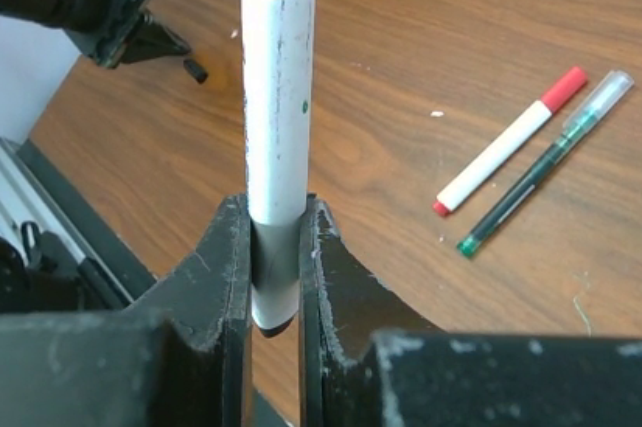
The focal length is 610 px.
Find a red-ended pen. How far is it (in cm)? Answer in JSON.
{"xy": [538, 114], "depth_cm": 37.3}
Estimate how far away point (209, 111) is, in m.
0.556
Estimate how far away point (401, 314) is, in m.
0.081
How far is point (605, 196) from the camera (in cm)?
34.0
